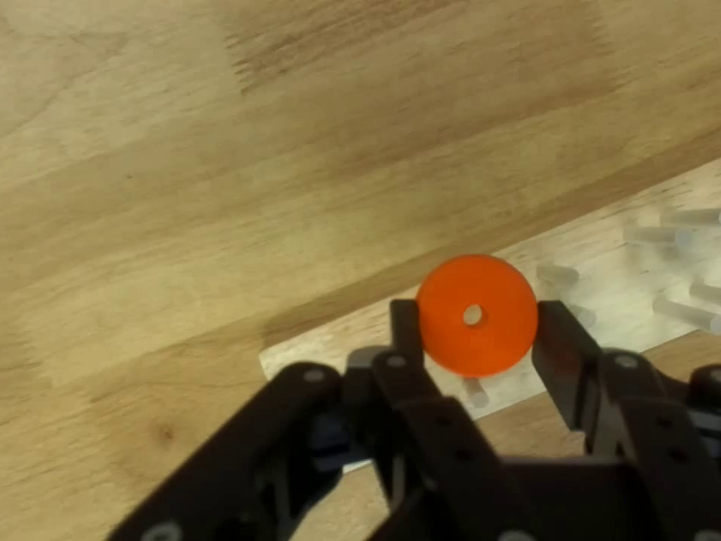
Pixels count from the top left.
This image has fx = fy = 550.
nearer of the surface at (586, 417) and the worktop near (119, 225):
the surface at (586, 417)
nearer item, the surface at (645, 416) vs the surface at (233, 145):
the surface at (645, 416)
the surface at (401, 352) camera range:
5.1 inches
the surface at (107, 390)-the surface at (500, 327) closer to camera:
the surface at (500, 327)
